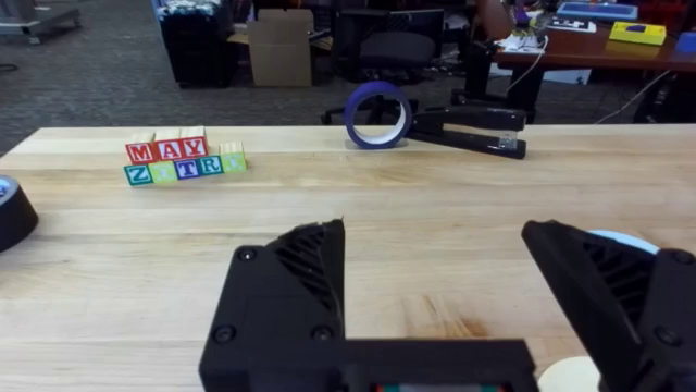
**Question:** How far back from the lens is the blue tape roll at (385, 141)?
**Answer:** 23.4in

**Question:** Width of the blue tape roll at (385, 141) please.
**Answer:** 3.8in

